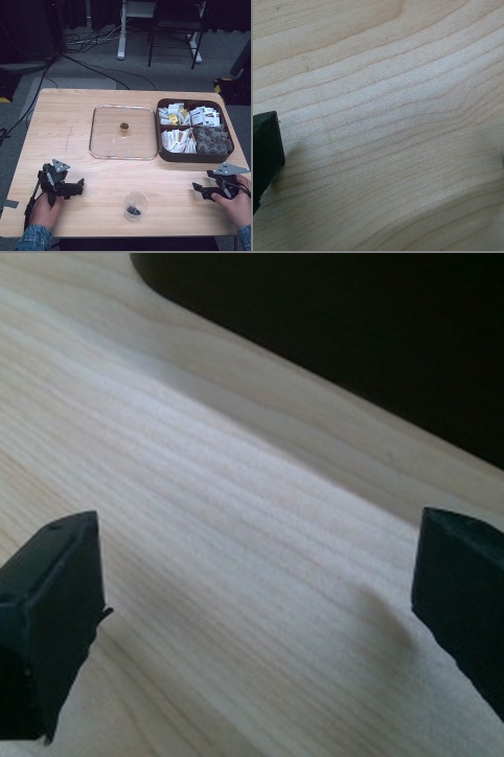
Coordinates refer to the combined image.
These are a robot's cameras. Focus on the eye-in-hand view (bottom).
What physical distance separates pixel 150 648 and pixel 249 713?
0.027m

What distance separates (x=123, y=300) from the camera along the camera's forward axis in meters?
0.163

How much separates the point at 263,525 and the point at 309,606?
25mm

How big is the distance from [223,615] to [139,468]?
1.91 inches

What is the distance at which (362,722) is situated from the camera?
0.102m

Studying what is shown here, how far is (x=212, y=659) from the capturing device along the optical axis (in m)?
0.106

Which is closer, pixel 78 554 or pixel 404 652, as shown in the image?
pixel 78 554

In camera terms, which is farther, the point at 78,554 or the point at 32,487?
the point at 32,487

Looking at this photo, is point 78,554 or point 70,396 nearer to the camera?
point 78,554

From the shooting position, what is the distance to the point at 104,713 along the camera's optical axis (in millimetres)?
99

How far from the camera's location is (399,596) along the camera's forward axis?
117mm

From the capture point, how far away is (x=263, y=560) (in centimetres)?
11.8

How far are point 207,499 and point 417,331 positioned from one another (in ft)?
0.228

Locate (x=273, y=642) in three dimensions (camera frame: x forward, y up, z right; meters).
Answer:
(0.109, -0.033, 0.005)

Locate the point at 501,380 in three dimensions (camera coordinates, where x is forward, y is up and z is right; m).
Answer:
(0.117, 0.031, 0.061)

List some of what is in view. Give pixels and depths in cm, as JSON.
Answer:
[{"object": "dark box wall", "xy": [446, 346], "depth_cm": 11.8}]

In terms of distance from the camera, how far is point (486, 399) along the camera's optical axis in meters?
0.123

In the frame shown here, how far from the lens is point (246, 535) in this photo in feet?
0.399
